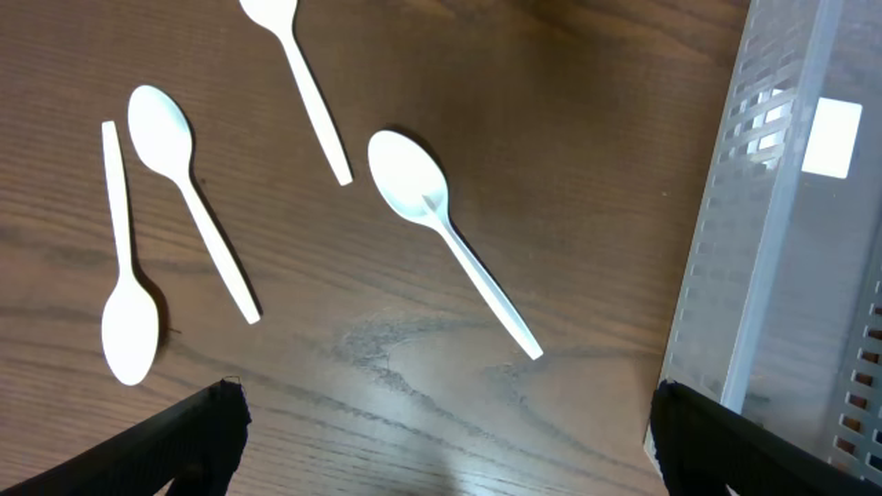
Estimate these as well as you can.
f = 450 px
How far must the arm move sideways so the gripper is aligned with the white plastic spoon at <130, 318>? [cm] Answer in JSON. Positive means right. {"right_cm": -19.9}
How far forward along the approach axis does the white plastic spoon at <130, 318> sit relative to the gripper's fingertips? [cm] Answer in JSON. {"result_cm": 16.2}
